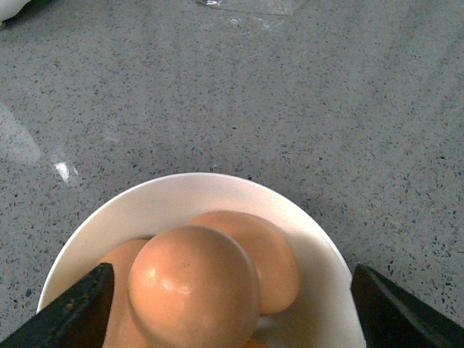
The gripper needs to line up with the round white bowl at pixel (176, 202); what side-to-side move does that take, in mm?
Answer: left: 19 millimeters
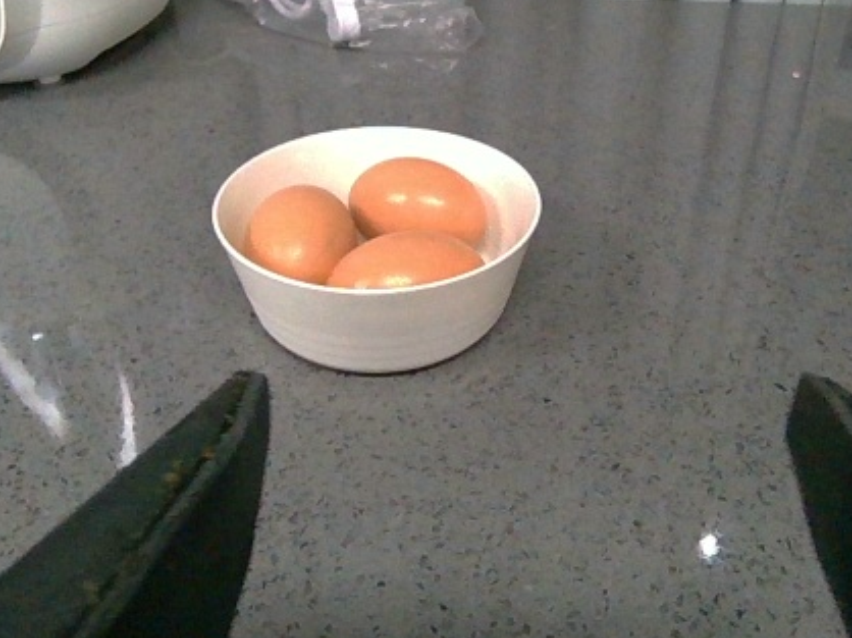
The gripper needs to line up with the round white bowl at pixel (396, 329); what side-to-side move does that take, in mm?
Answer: left: 26 millimeters
